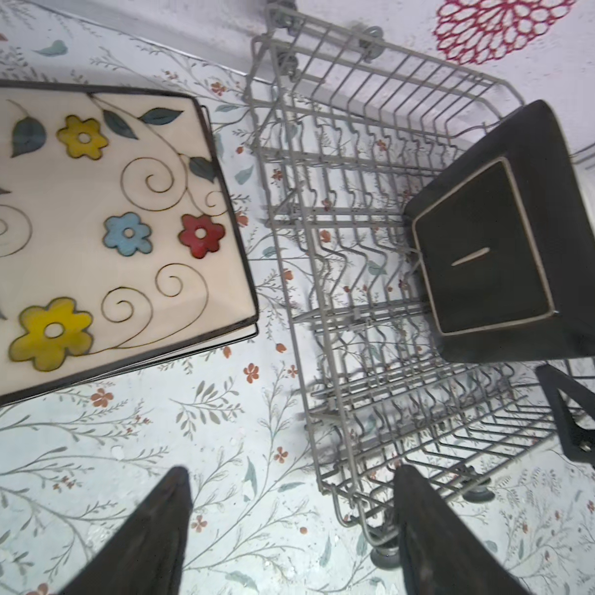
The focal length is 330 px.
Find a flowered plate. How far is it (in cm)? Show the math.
Position in the image: (54, 232)
Endpoints: (45, 83), (99, 379)
Span in pixels = √((99 − 45)² + (379 − 83)²) = 301 px
True span ≈ 21.9 cm
Depth = focal length × true span / span in pixels = 330 × 21.9 / 301 = 24.0 cm
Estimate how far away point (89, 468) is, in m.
0.26
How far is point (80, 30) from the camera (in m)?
0.32
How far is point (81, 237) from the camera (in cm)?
25.4
